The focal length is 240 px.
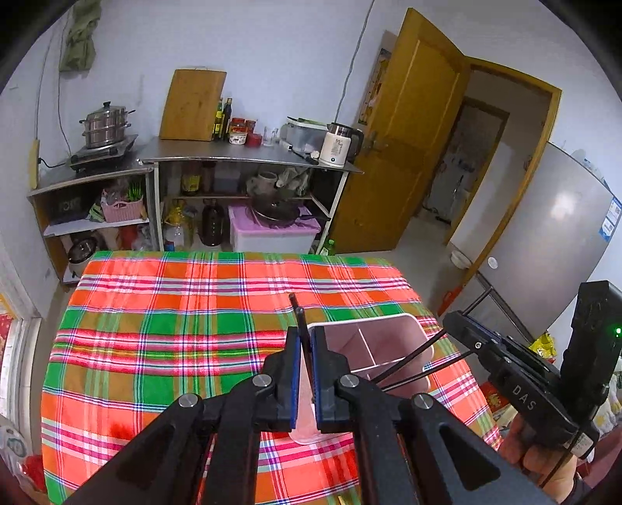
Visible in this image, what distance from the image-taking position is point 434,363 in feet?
1.261

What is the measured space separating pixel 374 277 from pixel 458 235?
2.744 metres

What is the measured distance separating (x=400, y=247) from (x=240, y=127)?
6.040 feet

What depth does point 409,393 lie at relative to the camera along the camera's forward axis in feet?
0.821

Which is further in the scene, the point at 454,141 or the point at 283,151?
the point at 454,141

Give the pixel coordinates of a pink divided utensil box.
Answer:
(373, 342)

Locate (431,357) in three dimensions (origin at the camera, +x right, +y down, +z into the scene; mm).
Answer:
(144, 100, 241)

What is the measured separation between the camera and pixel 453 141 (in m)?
2.644

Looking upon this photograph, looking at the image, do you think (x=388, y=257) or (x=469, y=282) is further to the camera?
(x=388, y=257)

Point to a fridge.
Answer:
(552, 241)

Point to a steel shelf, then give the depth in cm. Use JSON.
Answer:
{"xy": [249, 159], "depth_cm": 99.4}

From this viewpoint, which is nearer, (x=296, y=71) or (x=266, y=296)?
(x=266, y=296)

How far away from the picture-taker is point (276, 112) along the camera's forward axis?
1.260 meters

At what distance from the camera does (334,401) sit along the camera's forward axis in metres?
0.073

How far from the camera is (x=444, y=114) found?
1.299 metres

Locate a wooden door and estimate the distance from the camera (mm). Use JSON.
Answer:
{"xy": [404, 140], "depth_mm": 1367}

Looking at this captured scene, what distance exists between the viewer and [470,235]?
7.986 ft

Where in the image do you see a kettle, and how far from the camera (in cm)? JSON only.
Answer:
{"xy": [336, 146], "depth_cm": 113.7}

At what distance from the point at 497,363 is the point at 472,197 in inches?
120.54

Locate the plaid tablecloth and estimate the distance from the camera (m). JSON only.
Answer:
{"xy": [194, 311], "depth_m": 0.352}

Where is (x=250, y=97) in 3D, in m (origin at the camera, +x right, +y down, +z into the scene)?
(-0.348, -1.046, 1.127)

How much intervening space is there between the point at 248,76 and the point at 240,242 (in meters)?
1.023

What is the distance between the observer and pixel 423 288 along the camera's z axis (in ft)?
6.134
